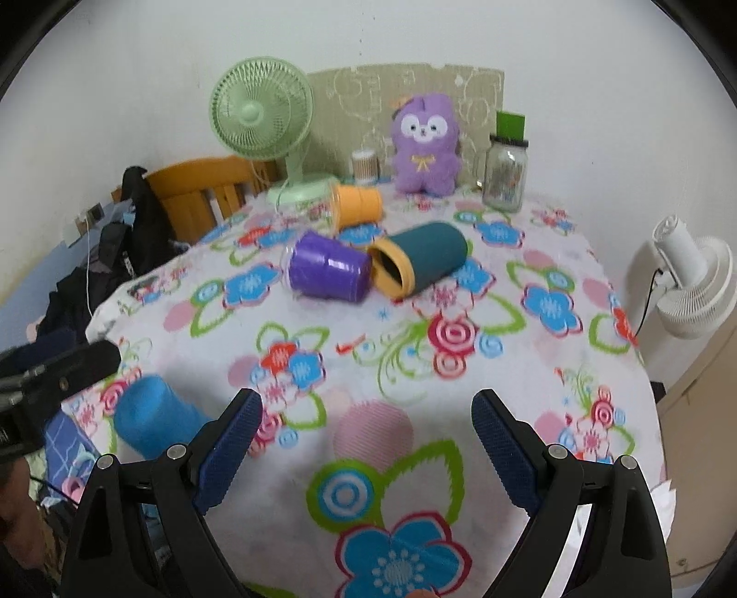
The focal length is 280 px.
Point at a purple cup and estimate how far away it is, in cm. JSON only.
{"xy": [323, 268], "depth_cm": 27.1}
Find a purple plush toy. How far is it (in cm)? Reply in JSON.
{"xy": [426, 129], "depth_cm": 44.8}
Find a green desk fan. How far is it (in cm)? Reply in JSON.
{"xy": [262, 100], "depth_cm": 36.2}
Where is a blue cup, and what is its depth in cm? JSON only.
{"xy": [152, 418], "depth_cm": 12.3}
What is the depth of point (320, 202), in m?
0.533
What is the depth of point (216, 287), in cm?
35.3
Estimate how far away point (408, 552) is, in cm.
13.0
